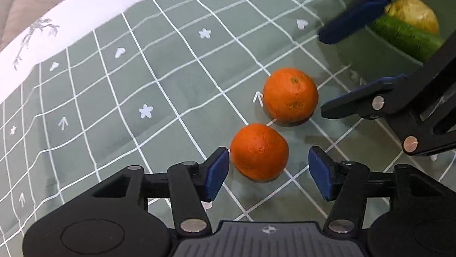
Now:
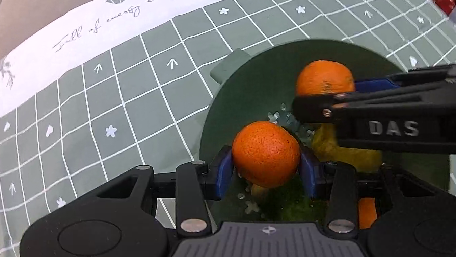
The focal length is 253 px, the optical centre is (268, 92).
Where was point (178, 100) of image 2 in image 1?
[267, 7]
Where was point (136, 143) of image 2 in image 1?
[236, 39]
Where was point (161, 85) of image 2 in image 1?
out of view
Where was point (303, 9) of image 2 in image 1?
out of view
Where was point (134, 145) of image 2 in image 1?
[234, 41]
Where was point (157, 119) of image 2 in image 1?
[252, 20]
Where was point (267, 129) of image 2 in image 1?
moved
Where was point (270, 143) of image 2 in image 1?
moved
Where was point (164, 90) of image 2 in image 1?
[251, 2]
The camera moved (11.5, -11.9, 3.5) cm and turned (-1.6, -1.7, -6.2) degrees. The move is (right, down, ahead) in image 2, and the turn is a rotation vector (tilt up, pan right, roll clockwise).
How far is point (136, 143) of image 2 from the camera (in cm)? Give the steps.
Same point in image 1: (236, 39)
Lens distortion: too large to triangulate
Depth: about 22.9 cm
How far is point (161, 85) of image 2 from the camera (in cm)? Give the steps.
Same point in image 1: out of view, so can't triangulate
Depth: about 26.5 cm
